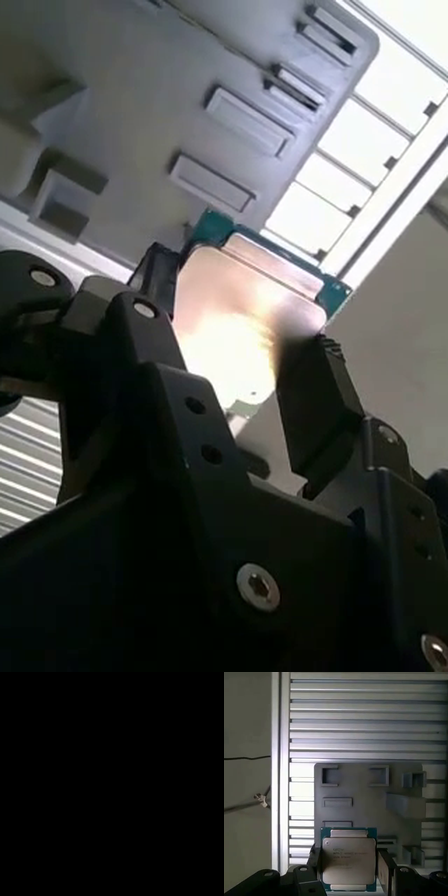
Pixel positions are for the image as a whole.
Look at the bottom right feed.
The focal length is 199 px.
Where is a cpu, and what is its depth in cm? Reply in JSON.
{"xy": [348, 858], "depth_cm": 15.7}
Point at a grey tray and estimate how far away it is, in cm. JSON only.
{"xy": [368, 784], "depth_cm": 39.7}
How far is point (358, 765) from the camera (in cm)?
39.6
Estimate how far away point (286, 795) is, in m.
0.408
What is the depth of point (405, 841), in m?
0.403
